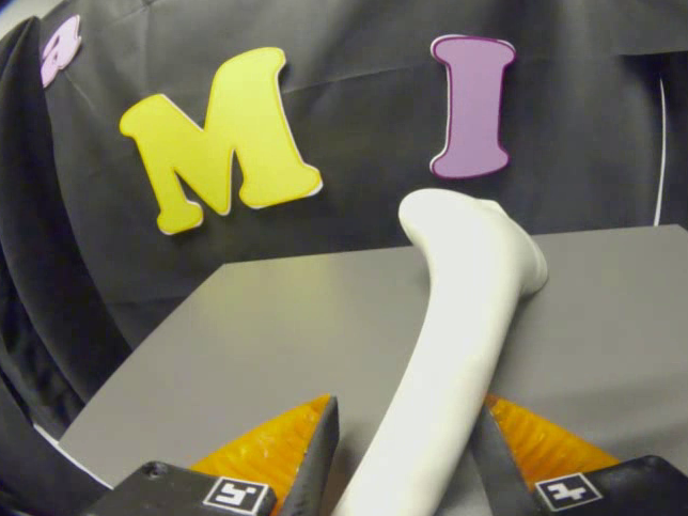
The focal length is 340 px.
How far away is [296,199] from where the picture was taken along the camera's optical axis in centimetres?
59.4

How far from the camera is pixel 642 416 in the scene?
0.086 meters

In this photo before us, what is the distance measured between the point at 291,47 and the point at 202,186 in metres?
0.322

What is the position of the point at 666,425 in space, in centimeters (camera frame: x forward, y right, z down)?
(7.5, 12.7, 8.1)

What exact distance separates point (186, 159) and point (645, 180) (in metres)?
0.832

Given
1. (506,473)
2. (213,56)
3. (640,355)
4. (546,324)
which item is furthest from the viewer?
(213,56)

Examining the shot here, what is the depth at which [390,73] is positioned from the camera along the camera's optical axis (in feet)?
1.561

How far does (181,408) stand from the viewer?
170mm

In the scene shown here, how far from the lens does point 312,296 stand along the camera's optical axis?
262 millimetres

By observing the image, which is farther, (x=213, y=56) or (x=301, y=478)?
(x=213, y=56)

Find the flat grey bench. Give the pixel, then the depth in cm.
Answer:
(653, 346), 11.6 cm

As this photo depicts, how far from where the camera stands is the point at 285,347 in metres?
0.208

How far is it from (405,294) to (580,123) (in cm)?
48.9

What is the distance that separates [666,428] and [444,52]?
0.590 metres

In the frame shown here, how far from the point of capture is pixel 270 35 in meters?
0.460

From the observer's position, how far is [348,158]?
21.91 inches

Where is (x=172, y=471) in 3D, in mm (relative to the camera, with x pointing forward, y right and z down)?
(70, -54, 68)
